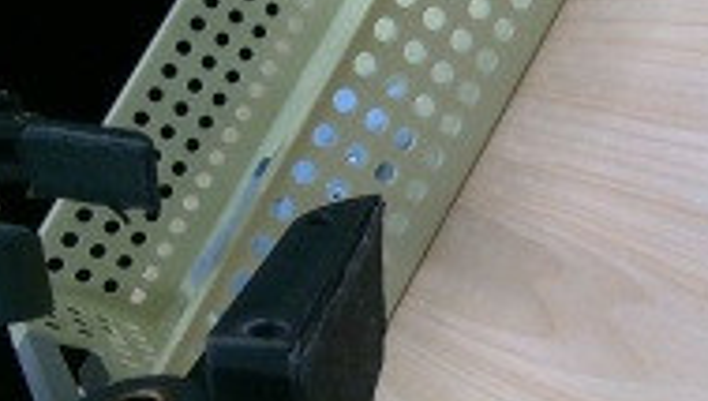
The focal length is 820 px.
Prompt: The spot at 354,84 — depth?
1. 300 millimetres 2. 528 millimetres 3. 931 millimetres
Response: 1

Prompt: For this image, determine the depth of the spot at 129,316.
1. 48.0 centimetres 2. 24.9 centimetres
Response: 1

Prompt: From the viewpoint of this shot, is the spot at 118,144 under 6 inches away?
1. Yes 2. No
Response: 2

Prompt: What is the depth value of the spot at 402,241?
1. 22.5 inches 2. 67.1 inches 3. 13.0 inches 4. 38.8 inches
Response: 3

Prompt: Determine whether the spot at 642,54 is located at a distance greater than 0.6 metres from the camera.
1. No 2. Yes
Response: 1

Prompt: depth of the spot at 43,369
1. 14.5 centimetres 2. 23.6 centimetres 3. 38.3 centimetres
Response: 3

